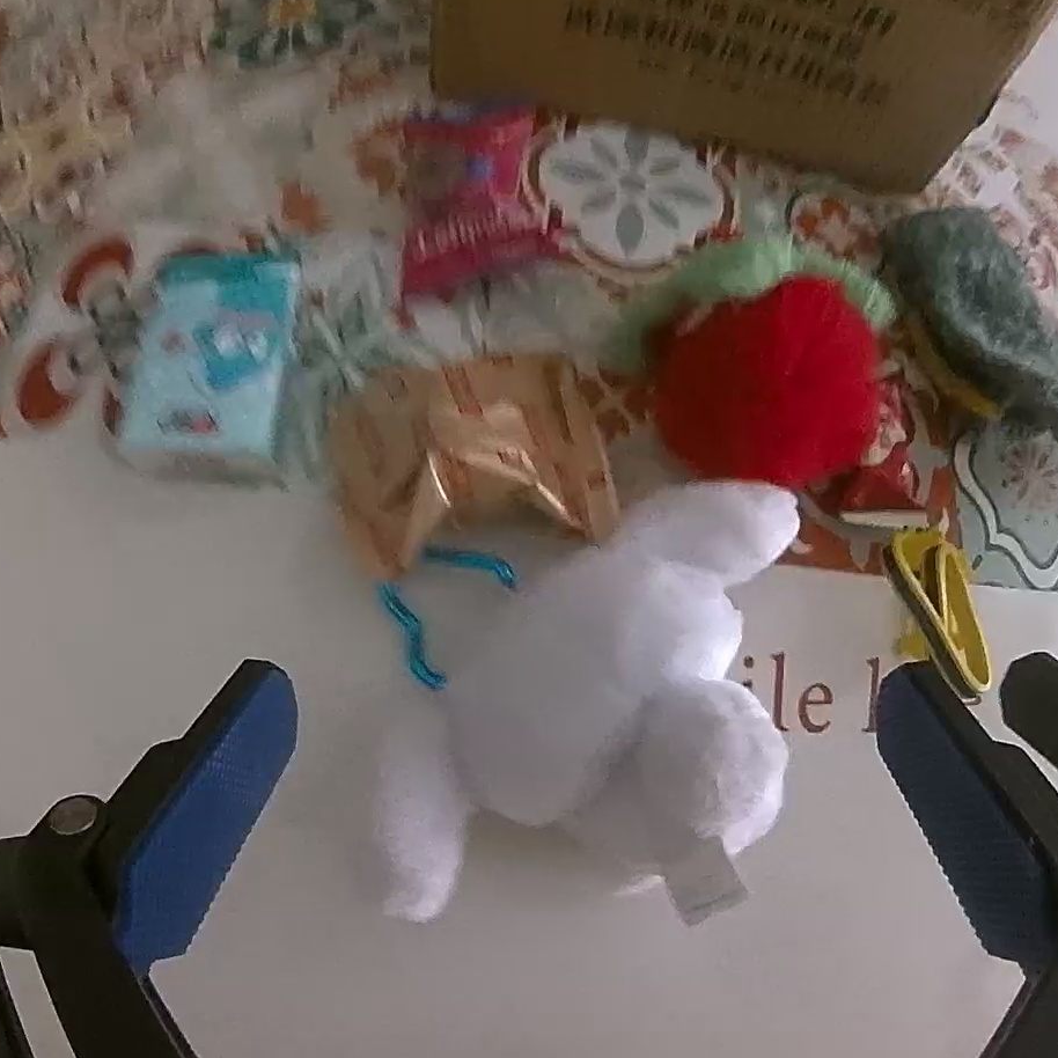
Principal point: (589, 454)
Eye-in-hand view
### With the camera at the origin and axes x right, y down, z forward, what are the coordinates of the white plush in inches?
(0.1, 2.2, 6.1)

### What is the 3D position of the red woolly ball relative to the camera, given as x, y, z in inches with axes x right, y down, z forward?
(2.0, -0.9, 7.7)

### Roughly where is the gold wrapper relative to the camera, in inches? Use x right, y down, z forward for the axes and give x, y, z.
(-1.2, -0.3, 7.6)

